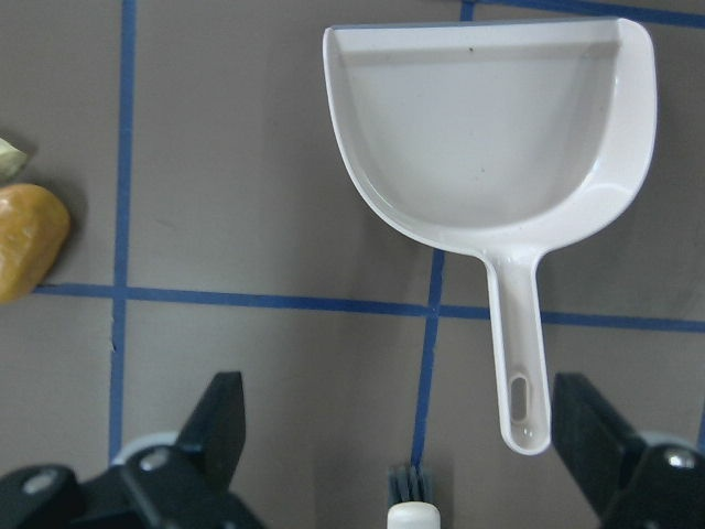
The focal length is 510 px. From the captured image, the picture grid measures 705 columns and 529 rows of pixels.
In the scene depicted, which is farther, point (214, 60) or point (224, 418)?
point (214, 60)

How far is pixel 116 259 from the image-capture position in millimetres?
387

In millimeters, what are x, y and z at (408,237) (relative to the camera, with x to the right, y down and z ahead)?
(40, -20, 400)

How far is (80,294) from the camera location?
0.386 metres

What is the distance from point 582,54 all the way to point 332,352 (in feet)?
0.986

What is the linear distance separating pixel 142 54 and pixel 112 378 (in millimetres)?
247

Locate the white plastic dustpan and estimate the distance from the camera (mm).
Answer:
(486, 143), 399 mm

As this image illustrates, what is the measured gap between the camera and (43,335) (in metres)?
0.386

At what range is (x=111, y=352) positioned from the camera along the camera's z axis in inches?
15.33

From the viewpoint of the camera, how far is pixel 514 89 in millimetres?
394

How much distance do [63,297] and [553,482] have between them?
0.412 m

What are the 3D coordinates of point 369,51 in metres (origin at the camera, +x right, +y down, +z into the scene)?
(0.009, -0.158, 0.378)

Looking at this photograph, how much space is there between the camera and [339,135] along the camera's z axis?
0.347 meters

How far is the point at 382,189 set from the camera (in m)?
0.390

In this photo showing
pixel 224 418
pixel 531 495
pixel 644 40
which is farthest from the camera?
pixel 531 495

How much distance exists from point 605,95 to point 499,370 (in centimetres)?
23.3

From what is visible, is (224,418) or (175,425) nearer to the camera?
(224,418)

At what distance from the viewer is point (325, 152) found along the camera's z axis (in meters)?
0.394
